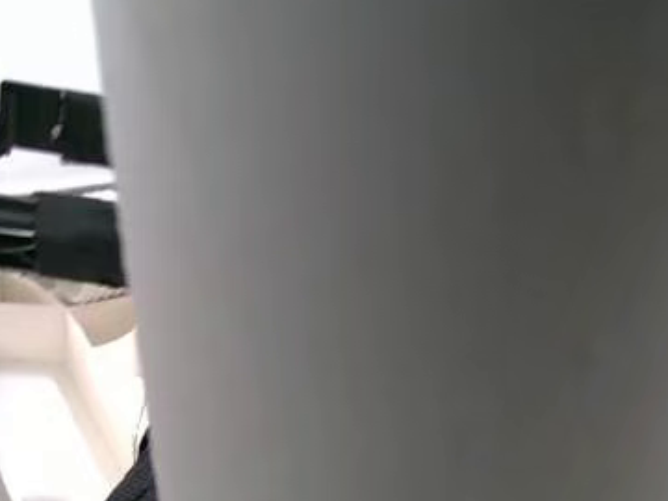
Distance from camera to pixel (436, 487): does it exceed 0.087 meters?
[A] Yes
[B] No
B
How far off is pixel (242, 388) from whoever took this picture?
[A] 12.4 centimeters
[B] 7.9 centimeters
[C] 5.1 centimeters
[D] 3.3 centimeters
C
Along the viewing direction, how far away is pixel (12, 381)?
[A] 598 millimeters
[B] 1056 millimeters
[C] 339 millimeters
C
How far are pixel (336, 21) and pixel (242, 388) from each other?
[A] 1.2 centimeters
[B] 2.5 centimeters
B
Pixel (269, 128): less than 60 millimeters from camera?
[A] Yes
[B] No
A
